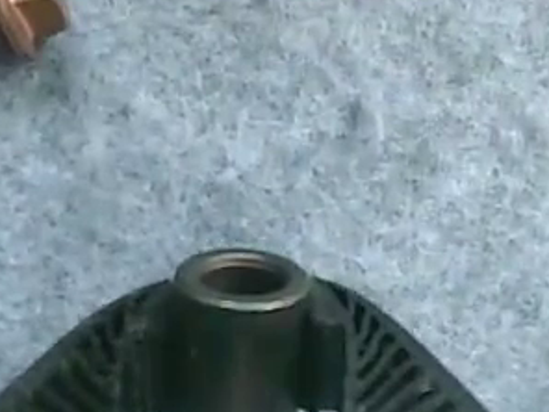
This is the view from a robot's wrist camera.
1. Please give distance of point <132, 43> from the black sleeve seen at <234, 394>. Roughly is fine.
About 6 cm.
2. How far are point <523, 12> and point <123, 114> from each other? Roughly is fine.
About 7 cm.
3. depth from camera for the black sleeve seen at <234, 394>
Roughly is fine.
About 11 cm.
